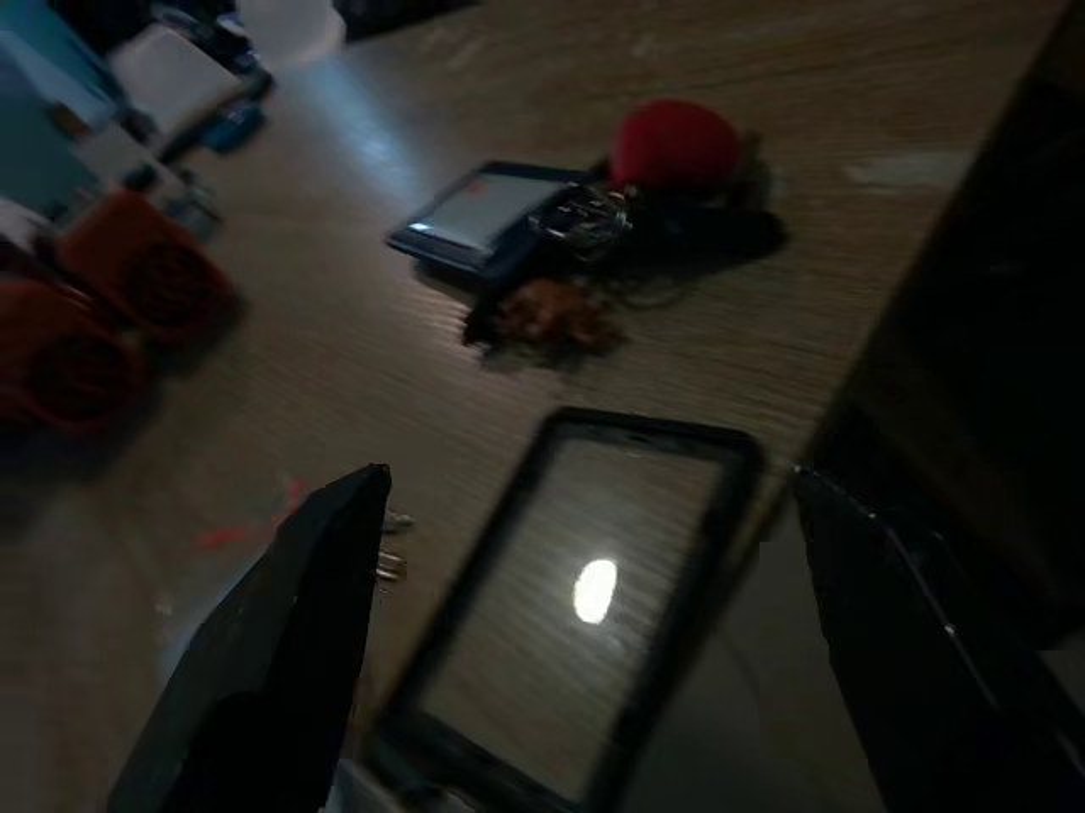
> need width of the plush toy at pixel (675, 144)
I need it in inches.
about 1.7 inches
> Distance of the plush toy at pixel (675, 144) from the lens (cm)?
about 22.0 centimetres
